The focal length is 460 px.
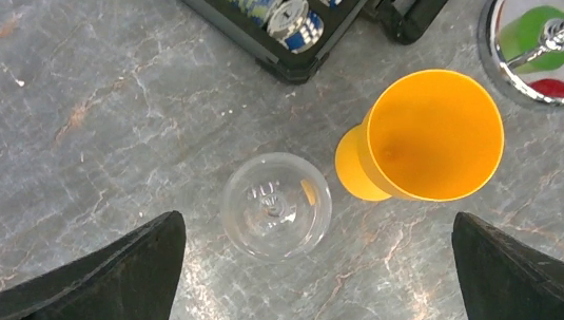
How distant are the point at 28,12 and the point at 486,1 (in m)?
0.436

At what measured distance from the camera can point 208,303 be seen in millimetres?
410

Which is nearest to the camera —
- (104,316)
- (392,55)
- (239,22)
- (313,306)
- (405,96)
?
(104,316)

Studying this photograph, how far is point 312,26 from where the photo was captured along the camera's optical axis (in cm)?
37.9

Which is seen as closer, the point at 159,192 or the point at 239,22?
the point at 239,22

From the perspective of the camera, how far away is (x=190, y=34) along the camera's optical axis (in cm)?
43.4

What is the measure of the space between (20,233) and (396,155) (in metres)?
0.328

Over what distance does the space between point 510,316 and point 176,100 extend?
14.63 inches

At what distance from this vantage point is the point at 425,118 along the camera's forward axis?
13.13 inches

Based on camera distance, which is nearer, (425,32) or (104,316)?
(104,316)

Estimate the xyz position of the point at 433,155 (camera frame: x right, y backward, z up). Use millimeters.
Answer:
(116, -340, 3)

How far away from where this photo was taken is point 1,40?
0.427 metres

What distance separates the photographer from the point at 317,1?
1.268 ft

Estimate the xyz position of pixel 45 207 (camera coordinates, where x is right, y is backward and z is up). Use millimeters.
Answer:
(-203, -413, -41)

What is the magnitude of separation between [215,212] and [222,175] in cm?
3.4

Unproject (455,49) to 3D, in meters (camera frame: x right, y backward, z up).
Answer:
(0.175, -0.443, 0.111)

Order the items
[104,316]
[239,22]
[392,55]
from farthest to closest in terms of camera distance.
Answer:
[392,55], [239,22], [104,316]

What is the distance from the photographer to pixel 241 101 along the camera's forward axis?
429mm

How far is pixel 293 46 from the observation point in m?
0.383

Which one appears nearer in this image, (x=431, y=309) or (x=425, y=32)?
(x=431, y=309)

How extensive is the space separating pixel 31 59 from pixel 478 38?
422 millimetres

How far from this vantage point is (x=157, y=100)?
1.400 ft

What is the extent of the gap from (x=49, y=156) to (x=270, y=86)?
20.4 cm
